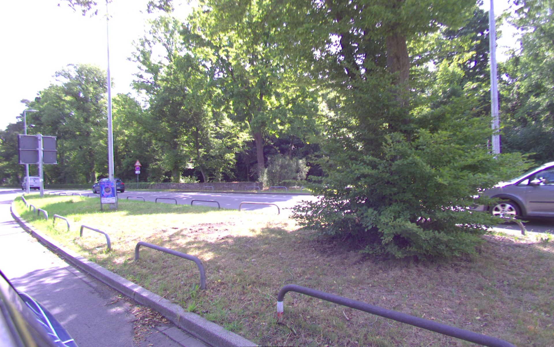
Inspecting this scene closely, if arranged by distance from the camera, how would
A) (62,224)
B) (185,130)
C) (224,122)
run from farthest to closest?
(224,122)
(185,130)
(62,224)

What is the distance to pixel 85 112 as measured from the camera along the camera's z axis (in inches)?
1998

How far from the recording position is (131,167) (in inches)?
1676

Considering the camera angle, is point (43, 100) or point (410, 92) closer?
point (410, 92)

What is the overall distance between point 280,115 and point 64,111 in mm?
43867

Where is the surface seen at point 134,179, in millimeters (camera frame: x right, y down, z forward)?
(-21440, 1065, 44486)

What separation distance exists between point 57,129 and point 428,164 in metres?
63.5

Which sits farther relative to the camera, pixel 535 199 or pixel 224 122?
pixel 224 122

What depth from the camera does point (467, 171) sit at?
11.9 ft

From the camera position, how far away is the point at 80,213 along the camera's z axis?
11.1m

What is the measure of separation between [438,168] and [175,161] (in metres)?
36.8

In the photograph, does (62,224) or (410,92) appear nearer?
(410,92)

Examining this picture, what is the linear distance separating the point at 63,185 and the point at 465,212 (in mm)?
75596

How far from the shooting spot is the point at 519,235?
5.42m

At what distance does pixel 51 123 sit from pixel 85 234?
52.5m

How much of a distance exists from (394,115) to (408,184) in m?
1.25

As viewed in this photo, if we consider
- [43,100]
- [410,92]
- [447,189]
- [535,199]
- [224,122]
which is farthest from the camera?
[43,100]

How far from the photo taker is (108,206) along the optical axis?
12.5 meters

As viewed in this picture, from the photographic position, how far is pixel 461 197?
4301 mm

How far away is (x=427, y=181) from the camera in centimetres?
390

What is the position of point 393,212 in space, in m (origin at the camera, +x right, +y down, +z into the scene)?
(1.55, 0.51, 3.70)

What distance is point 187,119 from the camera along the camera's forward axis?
92.3 ft

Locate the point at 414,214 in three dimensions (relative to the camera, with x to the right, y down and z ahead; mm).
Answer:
(1877, 548, 3823)
